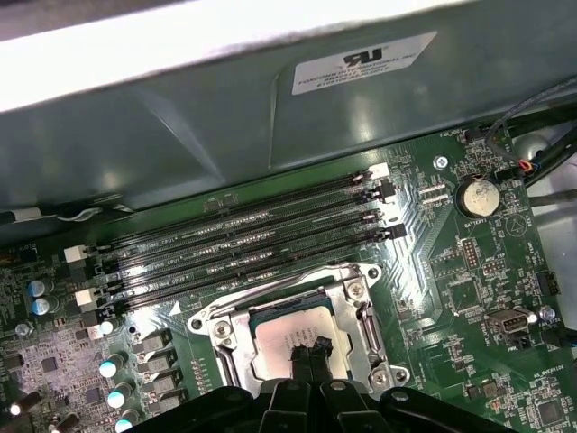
Depth-wise, of the spot at (317, 308) and the spot at (399, 118), the nearer is the spot at (399, 118).
Depth-wise, of the spot at (461, 225) and the spot at (429, 414), the nearer is the spot at (429, 414).
The spot at (369, 185) lies at a distance from the spot at (158, 359) of about 13.5 centimetres.
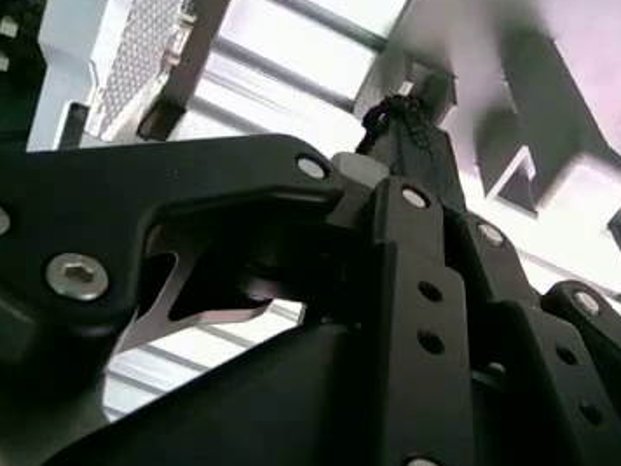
Depth-wise, of the spot at (536, 56) and the spot at (416, 424), the nearer is the spot at (416, 424).
Depth-wise, of the spot at (607, 424) and the spot at (246, 46), the nearer is the spot at (607, 424).
The spot at (571, 372) lies at a distance from the spot at (607, 424) of about 0.9 centimetres.
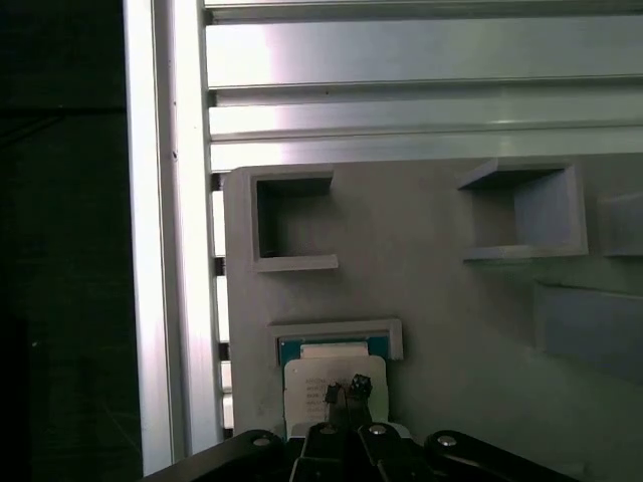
Depth-wise, of the spot at (17, 294) and the spot at (486, 62), the nearer is the spot at (486, 62).
Depth-wise, of the spot at (114, 273) and the spot at (596, 270), the nearer is the spot at (596, 270).
The spot at (297, 384) lies at a distance from the spot at (17, 294) of about 111.5 centimetres.
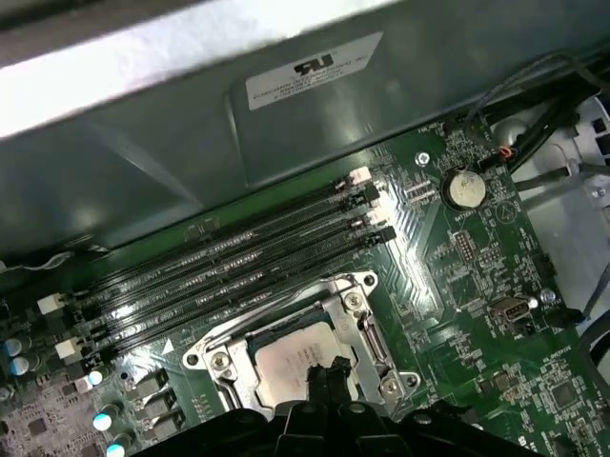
Depth-wise, of the spot at (362, 169) and the spot at (133, 185), the nearer is the spot at (133, 185).
Depth-wise, of the spot at (330, 71) and the spot at (431, 144), the nearer is the spot at (330, 71).
The spot at (431, 144) lies at a distance from the spot at (591, 155) of about 10.7 centimetres.
